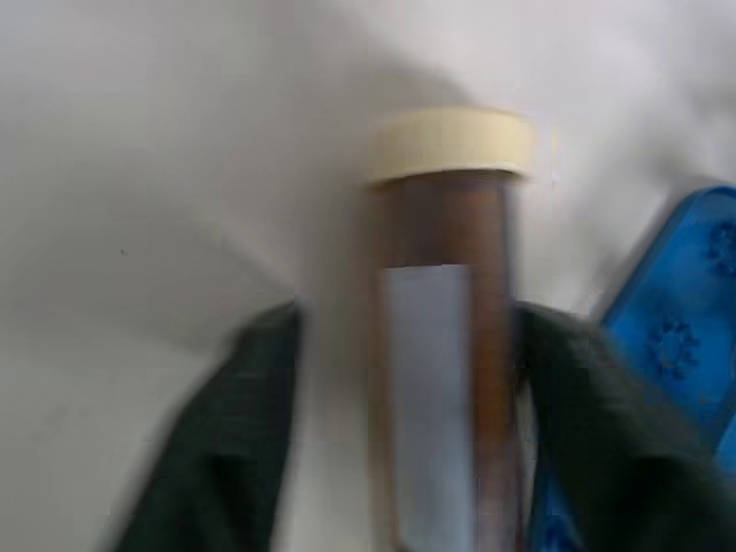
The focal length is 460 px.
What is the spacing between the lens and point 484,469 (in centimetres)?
8.8

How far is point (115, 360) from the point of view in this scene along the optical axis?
9.5 centimetres

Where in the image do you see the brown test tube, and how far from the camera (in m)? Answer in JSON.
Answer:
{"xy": [443, 334], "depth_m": 0.088}

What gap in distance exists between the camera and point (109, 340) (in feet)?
0.313

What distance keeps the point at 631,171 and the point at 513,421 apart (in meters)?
0.091

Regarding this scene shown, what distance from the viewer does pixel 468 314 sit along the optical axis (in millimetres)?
88

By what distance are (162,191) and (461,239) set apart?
0.214ft

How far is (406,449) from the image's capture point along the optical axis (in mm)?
91

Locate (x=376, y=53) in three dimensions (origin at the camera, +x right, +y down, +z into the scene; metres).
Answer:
(0.002, -0.057, 0.113)

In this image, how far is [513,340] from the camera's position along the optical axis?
9.4 centimetres

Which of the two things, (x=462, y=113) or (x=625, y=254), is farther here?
(x=625, y=254)

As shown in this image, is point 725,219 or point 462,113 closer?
point 462,113

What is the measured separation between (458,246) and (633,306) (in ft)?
0.216

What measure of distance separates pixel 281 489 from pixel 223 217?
0.058 m

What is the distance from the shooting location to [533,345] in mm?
93

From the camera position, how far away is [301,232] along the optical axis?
0.338ft

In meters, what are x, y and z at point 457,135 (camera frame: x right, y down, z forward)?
(0.017, -0.027, 0.085)

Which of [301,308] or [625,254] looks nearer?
[301,308]
